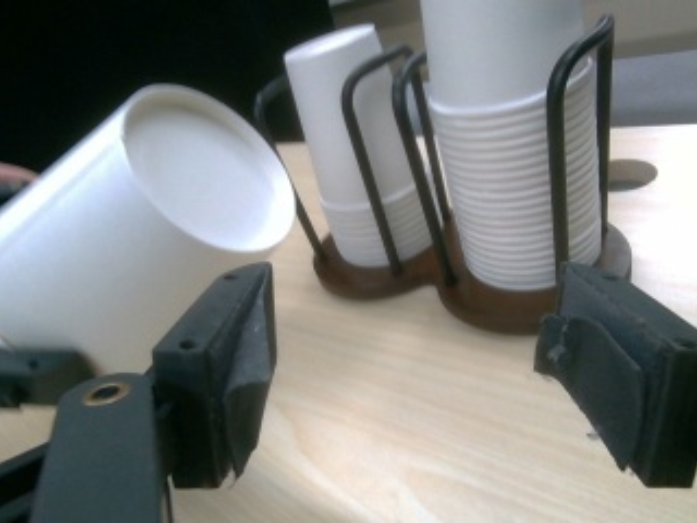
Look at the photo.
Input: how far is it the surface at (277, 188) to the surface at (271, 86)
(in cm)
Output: 16
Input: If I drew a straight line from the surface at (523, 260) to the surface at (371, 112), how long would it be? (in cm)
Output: 11
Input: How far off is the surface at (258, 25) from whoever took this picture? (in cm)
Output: 118
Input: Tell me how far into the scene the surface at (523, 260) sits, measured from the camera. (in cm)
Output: 23
